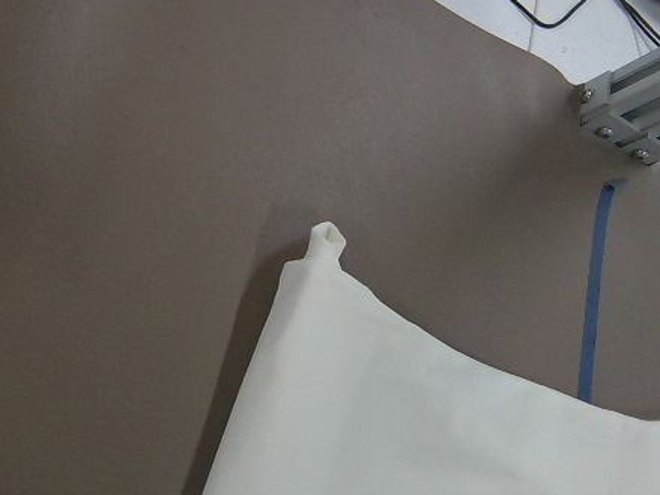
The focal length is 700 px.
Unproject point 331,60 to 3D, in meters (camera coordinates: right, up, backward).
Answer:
(0.001, 0.101, -0.375)

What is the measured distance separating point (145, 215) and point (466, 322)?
178mm

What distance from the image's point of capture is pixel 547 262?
1.369 feet

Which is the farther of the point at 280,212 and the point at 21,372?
the point at 280,212

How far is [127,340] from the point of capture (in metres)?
0.287

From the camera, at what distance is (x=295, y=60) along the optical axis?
1.192 feet

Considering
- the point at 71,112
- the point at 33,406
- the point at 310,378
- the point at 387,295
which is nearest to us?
the point at 33,406

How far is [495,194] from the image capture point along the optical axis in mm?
410

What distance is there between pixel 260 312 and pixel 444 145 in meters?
0.152

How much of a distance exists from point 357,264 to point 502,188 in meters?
0.115

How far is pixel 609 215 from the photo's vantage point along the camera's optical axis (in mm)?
454

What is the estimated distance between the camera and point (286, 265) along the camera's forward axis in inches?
13.04

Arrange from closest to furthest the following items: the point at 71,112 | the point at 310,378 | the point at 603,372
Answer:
the point at 71,112
the point at 310,378
the point at 603,372

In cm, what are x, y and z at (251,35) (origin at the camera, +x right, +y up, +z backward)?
(-4.0, 10.9, -35.4)

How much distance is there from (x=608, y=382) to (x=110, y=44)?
12.95 inches

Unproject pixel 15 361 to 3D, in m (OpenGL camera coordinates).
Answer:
(-0.121, -0.044, -0.265)

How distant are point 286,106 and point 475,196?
12.4 centimetres

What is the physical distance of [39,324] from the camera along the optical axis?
272 mm

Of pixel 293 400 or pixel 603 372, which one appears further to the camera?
pixel 603 372

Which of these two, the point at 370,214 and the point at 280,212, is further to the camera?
the point at 370,214

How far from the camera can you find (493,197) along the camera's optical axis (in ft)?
1.342

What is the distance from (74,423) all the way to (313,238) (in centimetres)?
13.5

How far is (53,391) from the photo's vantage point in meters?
0.269
